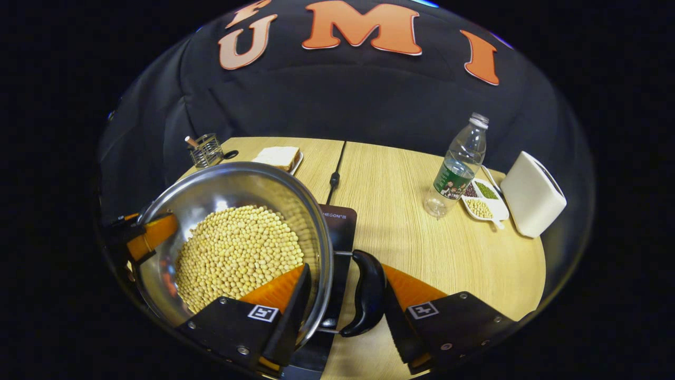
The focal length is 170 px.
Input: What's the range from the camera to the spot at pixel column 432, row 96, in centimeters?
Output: 36.7 cm
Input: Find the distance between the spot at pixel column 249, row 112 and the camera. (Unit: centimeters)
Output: 48.0 cm
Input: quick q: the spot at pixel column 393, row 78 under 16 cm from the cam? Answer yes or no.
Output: No
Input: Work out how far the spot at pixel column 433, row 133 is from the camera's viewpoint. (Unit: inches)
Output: 18.6 in
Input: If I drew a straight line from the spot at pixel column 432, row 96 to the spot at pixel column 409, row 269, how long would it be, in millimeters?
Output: 521 mm
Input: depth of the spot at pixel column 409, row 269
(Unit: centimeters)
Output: 22.7 cm
